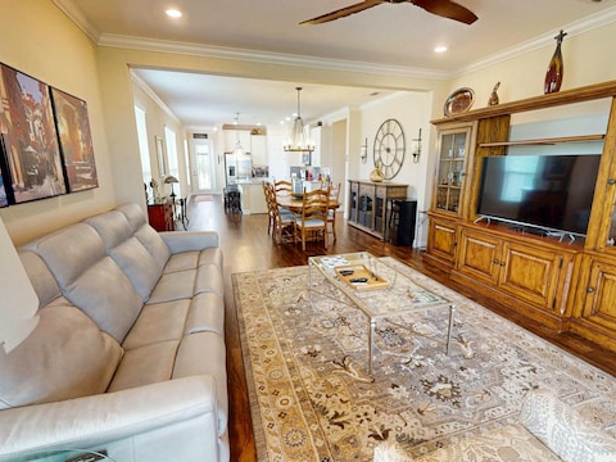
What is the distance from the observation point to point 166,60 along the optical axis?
3.39m

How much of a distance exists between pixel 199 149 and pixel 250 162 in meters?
2.20

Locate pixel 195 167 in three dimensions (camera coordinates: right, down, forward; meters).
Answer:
(-4.12, -2.34, 11.70)

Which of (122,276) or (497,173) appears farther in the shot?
(497,173)

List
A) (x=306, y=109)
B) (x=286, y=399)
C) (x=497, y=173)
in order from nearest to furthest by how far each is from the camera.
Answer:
(x=286, y=399)
(x=497, y=173)
(x=306, y=109)

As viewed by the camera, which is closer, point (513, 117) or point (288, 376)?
point (288, 376)

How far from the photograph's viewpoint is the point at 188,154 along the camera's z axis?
11.0 meters

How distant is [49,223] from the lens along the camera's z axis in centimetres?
218

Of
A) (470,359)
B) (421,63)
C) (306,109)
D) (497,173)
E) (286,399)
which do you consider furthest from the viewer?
(306,109)

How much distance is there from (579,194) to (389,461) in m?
2.73

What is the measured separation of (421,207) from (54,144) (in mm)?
4424

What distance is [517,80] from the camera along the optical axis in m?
3.45

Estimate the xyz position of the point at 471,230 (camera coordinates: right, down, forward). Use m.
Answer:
(1.78, -0.01, 3.39)

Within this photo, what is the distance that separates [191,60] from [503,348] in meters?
4.00

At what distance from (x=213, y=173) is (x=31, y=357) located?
11429 mm

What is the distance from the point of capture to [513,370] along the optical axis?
2048 mm

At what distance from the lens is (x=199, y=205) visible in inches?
369

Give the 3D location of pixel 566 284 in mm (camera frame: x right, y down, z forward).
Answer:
(2101, 432, 2527)

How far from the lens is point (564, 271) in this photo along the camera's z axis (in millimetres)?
2537

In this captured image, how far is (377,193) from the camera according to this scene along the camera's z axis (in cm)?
560

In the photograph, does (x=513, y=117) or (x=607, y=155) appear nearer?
(x=607, y=155)

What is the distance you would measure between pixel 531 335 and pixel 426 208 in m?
2.64

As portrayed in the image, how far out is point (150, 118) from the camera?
18.3 feet
